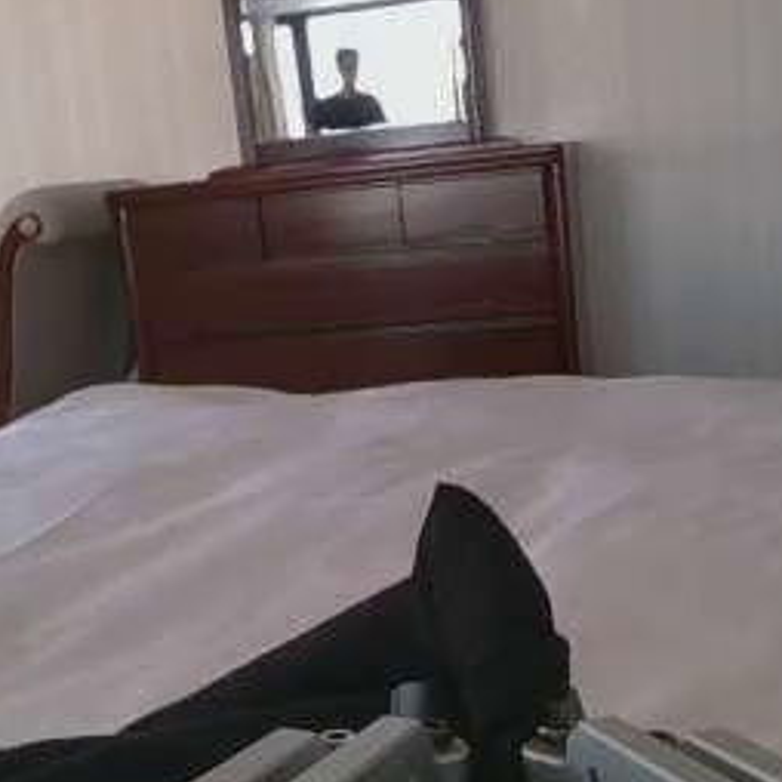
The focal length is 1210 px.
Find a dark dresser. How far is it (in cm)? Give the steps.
Pixel: (389, 266)
Edge pixels: (130, 288), (569, 254)
Apparent size = √((569 − 130)² + (288 − 254)²) = 440 px
Actual size ≈ 110.7 cm
Distance = focal length × actual size / apparent size = 1210 × 110.7 / 440 = 304.4 cm
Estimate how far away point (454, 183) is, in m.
2.86
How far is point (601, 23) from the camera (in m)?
3.15
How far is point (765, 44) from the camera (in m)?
3.09
